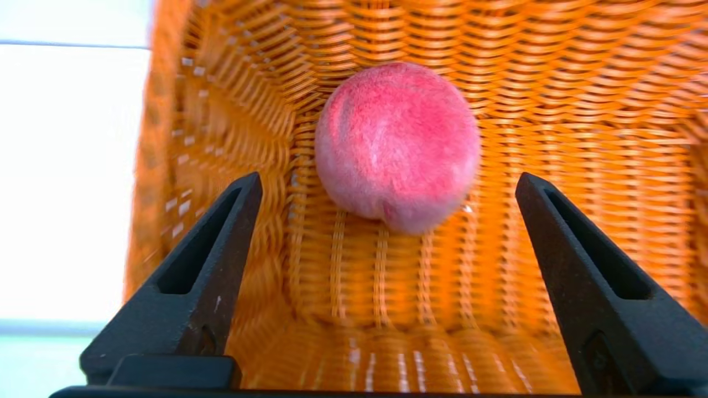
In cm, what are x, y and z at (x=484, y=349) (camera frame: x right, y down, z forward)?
(6.2, 7.2, 17.5)

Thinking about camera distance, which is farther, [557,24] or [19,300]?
[19,300]

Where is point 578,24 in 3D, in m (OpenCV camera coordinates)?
(0.093, -0.074, 0.149)

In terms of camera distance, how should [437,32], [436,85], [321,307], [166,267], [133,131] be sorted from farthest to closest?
[133,131] → [321,307] → [437,32] → [436,85] → [166,267]

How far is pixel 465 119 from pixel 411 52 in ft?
0.18

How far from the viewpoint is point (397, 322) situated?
7.46 inches

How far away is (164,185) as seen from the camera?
11.8 cm

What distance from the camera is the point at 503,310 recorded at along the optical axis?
0.19 meters

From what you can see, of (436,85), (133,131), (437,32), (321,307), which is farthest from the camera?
(133,131)

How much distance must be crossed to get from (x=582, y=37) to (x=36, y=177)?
0.30m

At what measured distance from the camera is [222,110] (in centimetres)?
14.6

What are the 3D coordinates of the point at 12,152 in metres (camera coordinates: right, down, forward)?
(-0.211, -0.030, 0.218)

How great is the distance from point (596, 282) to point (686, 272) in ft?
0.55

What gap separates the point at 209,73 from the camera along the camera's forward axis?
5.35 inches

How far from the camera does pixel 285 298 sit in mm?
190

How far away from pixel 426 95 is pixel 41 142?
23.7 cm

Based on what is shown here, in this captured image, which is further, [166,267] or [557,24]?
[557,24]

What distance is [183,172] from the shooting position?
127 mm

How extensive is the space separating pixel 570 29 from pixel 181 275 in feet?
0.57

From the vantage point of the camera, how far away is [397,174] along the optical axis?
127 millimetres

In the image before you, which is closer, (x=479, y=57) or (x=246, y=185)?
(x=246, y=185)

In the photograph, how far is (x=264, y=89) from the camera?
6.79 inches

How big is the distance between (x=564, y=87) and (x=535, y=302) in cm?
11.3
